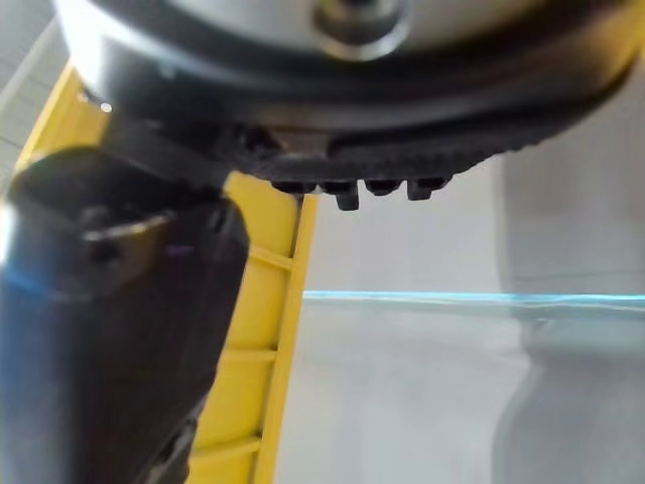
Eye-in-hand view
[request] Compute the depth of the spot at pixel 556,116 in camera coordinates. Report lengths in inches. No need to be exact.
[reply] roughly 2 inches
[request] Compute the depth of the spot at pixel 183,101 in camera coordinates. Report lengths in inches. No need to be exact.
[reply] roughly 2 inches
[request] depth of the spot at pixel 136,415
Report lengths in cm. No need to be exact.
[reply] roughly 5 centimeters
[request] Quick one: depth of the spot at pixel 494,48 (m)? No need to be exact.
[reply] roughly 0.04 meters
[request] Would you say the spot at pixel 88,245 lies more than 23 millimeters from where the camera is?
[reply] yep
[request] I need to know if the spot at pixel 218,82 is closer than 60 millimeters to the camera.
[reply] yep
